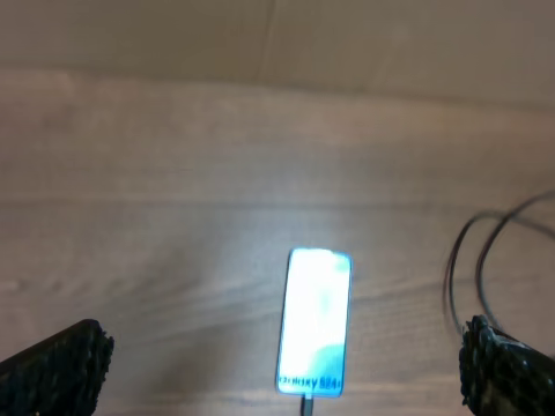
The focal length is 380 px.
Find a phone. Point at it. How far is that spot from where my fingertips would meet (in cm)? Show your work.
Where the fingertips would meet: at (286, 341), depth ≈ 9.5 cm
Phone: at (310, 365), depth ≈ 41.8 cm
Ahead = object depth - fingertip depth = 41.8 - 9.5 = 32.3 cm
Right of the fingertips ≈ 2.3 cm
Down from the fingertips ≈ 14.1 cm
Distance = sqrt(ahead^2 + right^2 + down^2) = sqrt(32.3^2 + 2.3^2 + 14.1^2) = 35.3 cm
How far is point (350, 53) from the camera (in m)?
0.455
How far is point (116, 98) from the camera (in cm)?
45.9
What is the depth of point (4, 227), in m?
0.402
